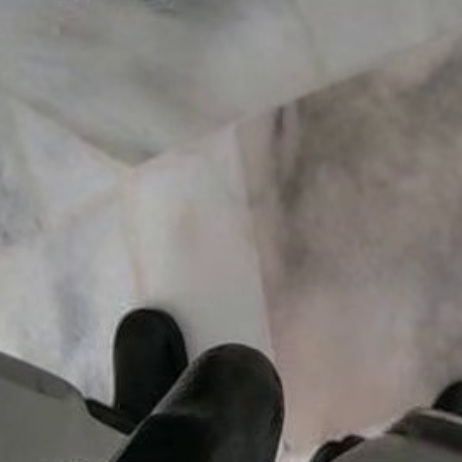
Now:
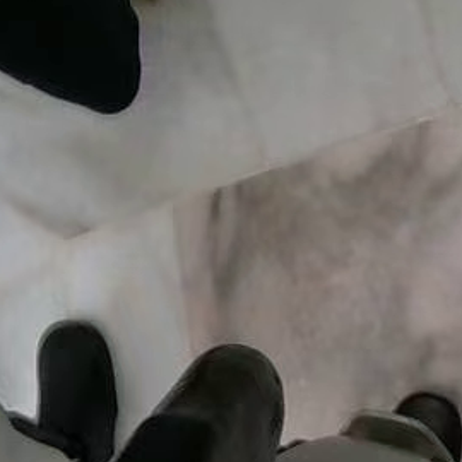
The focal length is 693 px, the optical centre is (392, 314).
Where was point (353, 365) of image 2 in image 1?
[423, 272]
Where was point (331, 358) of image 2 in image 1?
[400, 266]
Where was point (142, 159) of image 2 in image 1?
[204, 83]
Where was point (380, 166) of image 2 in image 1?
[442, 73]
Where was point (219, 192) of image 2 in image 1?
[282, 109]
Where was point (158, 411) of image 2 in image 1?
on the gripper
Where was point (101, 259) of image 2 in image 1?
[168, 183]
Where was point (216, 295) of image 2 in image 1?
[283, 211]
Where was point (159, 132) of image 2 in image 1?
[220, 55]
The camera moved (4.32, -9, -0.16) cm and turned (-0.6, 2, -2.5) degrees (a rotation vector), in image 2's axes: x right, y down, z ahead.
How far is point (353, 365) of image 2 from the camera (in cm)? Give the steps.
Match in image 1: (423, 272)
Lens distortion: small
Without the rotation = (423, 272) rotated by (0.6, -2, 2.5) degrees = (401, 266)
Disparity in y = 266 − 365 = -99 px
Pixels from centre = 266 − 314 = -48 px
Depth = (focal length × move down − pixels from centre × move ahead) ÷ disparity = (693 × (-9) − (-48) × (-0.16)) ÷ (-99) = (-6237 − 7.68) ÷ (-99) = -6244.68 ÷ (-99) = 63.1 cm
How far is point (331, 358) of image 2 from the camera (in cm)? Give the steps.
Match in image 1: (400, 266)
Lens distortion: small
Without the rotation = (400, 266) rotated by (0.6, -2, 2.5) degrees = (378, 259)
Disparity in y = 259 − 358 = -99 px
Pixels from centre = 259 − 314 = -55 px
Depth = (focal length × move down − pixels from centre × move ahead) ÷ disparity = (693 × (-9) − (-55) × (-0.16)) ÷ (-99) = (-6237 − 8.8) ÷ (-99) = -6245.8 ÷ (-99) = 63.1 cm
